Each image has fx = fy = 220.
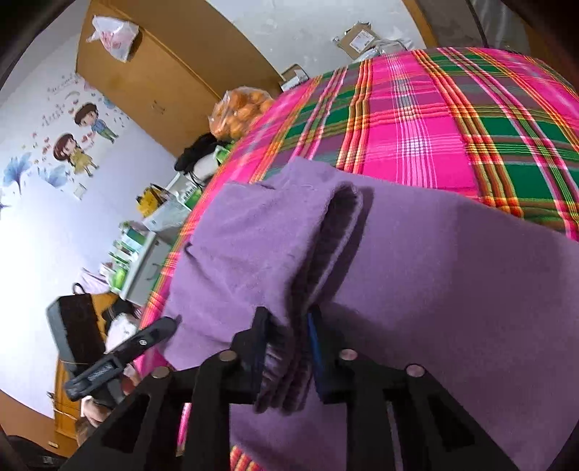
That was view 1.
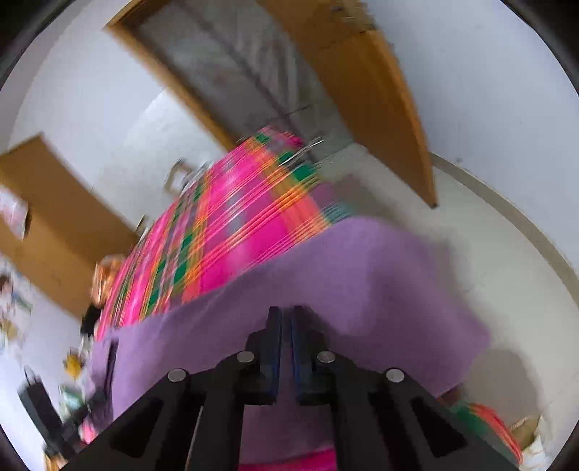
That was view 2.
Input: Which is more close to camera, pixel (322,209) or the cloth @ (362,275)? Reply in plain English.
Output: The cloth @ (362,275) is nearer.
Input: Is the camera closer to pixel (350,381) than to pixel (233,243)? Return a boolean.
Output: True
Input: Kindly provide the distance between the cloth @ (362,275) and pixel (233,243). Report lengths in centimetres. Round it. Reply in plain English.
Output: Best guess: 16 centimetres.
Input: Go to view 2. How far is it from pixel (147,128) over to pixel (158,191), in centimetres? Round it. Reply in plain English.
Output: It comes to 47 centimetres.
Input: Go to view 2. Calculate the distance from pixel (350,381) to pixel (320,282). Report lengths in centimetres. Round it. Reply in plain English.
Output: I get 7 centimetres.
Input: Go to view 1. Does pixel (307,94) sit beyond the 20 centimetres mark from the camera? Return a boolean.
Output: True
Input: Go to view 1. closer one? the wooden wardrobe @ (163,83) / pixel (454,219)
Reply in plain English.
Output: That's pixel (454,219).
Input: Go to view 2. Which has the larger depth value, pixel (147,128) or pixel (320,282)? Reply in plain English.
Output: Pixel (147,128) is the more distant one.
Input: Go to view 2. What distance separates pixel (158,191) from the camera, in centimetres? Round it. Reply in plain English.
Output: Maybe 135 centimetres.
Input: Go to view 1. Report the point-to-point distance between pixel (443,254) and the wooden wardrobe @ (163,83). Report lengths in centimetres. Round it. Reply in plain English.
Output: About 137 centimetres, straight-line.
